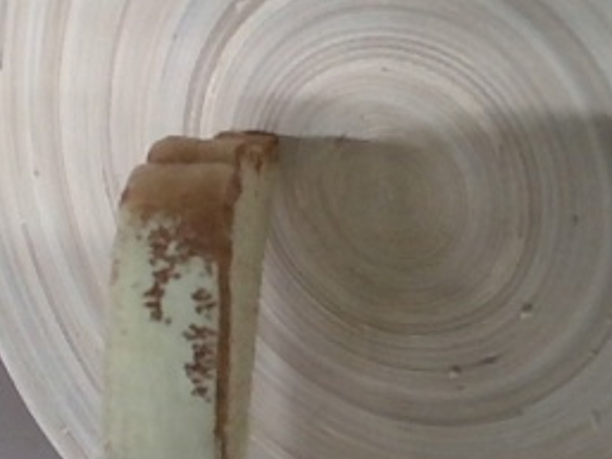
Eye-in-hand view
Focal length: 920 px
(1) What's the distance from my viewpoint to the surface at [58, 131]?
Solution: 28.7 centimetres
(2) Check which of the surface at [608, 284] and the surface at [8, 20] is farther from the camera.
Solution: the surface at [8, 20]
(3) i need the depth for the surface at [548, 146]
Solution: 21.9 centimetres
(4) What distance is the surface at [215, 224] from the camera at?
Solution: 13.0 centimetres
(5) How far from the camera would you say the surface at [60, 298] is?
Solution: 30.6 centimetres
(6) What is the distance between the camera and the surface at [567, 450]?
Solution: 23.6 centimetres
